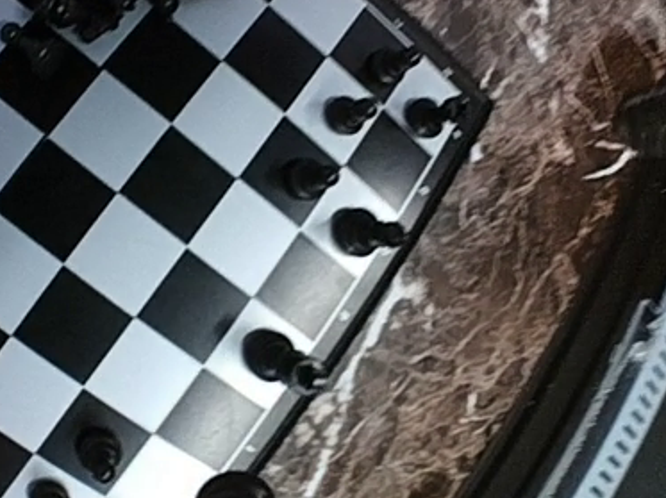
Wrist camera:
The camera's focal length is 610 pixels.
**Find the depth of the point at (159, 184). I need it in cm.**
21.0 centimetres

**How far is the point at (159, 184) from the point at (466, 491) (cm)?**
22.0 centimetres

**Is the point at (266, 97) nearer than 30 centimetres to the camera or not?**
yep

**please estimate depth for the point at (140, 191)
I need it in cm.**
20.7 centimetres

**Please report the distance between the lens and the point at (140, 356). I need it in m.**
0.209 metres

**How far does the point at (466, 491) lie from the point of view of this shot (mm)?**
301 millimetres

